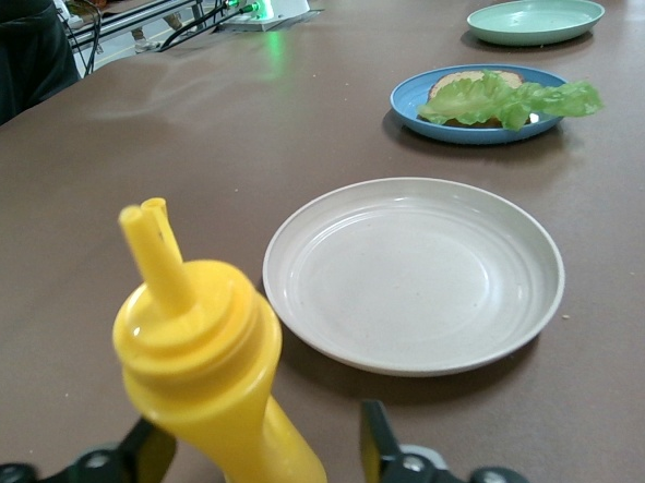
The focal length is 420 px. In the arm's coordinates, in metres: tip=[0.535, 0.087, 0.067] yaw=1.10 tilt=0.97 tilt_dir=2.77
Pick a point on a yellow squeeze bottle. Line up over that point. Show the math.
Yellow squeeze bottle: pixel (198, 335)
Going straight down, the gripper lands at: (270, 417)
Error right in the image ≈ -0.002 m
Error up in the image ≈ -0.020 m (as if seen from straight overhead; perspective puts the point's pixel above the landing spot)
Image right, in the arm's axes = (cos(yaw), sin(yaw)) = (cos(1.10), sin(1.10)) = (0.454, 0.891)
Image up, in the arm's axes = (-sin(yaw), cos(yaw)) = (-0.891, 0.454)
Move = error right * image right + error up * image up = -0.002 * (0.454, 0.891) + (-0.020) * (-0.891, 0.454) = (0.017, -0.011) m
New position = tip + move = (0.535, 0.087) + (0.017, -0.011) = (0.552, 0.076) m
Length of the move = sqrt(0.017^2 + (-0.011)^2) = 0.02025 m
Already lined up (within 0.02 m)? 0.02025 >= 0.02, so no
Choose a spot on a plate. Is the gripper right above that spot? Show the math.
Plate: pixel (403, 277)
Going straight down, the gripper lands at: (270, 417)
Error right in the image ≈ 0.079 m
Error up in the image ≈ 0.138 m
Image right, in the arm's axes = (cos(yaw), sin(yaw)) = (cos(1.10), sin(1.10)) = (0.454, 0.891)
Image up, in the arm's axes = (-sin(yaw), cos(yaw)) = (-0.891, 0.454)
Move = error right * image right + error up * image up = 0.079 * (0.454, 0.891) + 0.138 * (-0.891, 0.454) = (-0.087, 0.133) m
New position = tip + move = (0.535, 0.087) + (-0.087, 0.133) = (0.448, 0.220) m
Length of the move = sqrt((-0.087)^2 + 0.133^2) = 0.159 m
Lined up (within 0.02 m)? 0.159 >= 0.02, so no
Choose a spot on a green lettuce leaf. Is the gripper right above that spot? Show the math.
Green lettuce leaf: pixel (466, 100)
Going straight down, the gripper lands at: (270, 417)
Error right in the image ≈ 0.190 m
Error up in the image ≈ 0.357 m
Image right, in the arm's axes = (cos(yaw), sin(yaw)) = (cos(1.10), sin(1.10)) = (0.454, 0.891)
Image up, in the arm's axes = (-sin(yaw), cos(yaw)) = (-0.891, 0.454)
Move = error right * image right + error up * image up = 0.190 * (0.454, 0.891) + 0.357 * (-0.891, 0.454) = (-0.232, 0.331) m
New position = tip + move = (0.535, 0.087) + (-0.232, 0.331) = (0.303, 0.418) m
Length of the move = sqrt((-0.232)^2 + 0.331^2) = 0.404 m
Lined up (within 0.02 m)? 0.404 >= 0.02, so no
